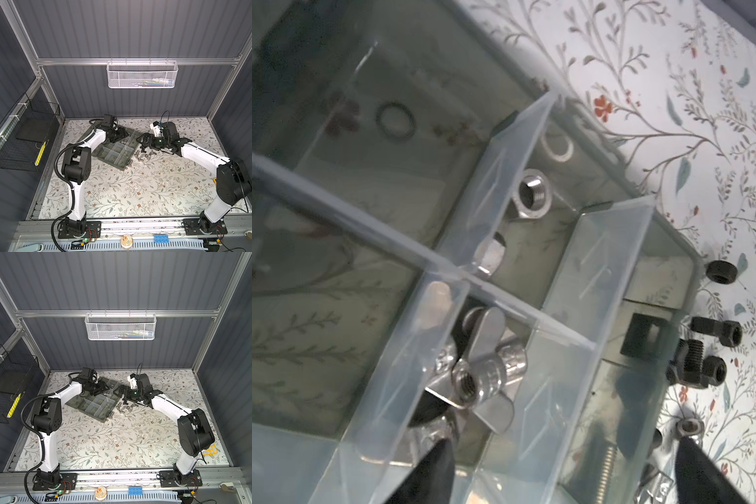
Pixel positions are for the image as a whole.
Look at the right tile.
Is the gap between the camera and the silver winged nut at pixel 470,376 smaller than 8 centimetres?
no

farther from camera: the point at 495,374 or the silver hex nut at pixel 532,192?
That would be the silver hex nut at pixel 532,192.

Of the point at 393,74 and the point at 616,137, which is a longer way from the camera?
Farther: the point at 616,137

